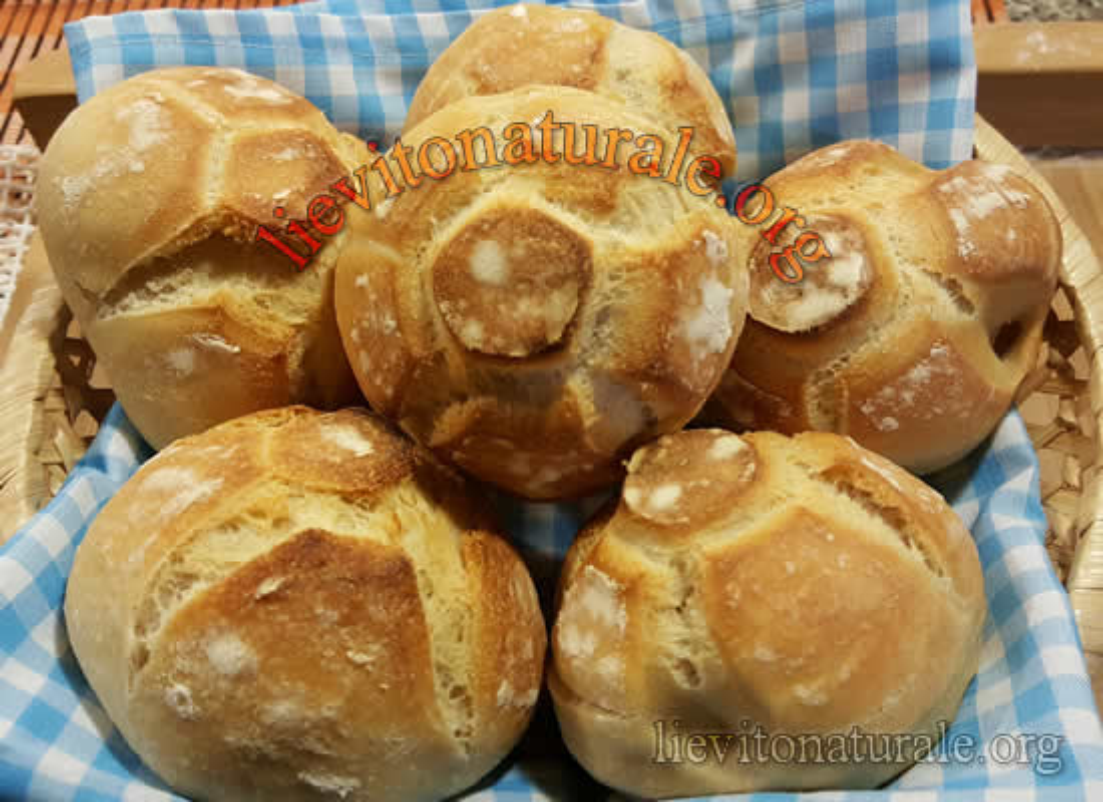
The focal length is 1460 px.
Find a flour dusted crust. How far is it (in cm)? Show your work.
Pixel: (538, 303)
Endpoints: (337, 303), (743, 303)
Size in pixels = 743 - 337 = 406 px
Real size ≈ 8.6 cm
Depth = focal length * real size / size in pixels = 1460 * 8.6 / 406 = 30.9 cm
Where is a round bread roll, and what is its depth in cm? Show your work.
Pixel: (761, 618)
Endpoints: (548, 678), (977, 562)
Size in pixels = sqrt((977 - 548)^2 + (678 - 562)^2) = 444 px
Real size ≈ 9.4 cm
Depth = focal length * real size / size in pixels = 1460 * 9.4 / 444 = 30.9 cm
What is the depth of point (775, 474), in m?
0.32
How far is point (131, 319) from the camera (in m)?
0.35
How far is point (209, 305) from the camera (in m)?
0.35
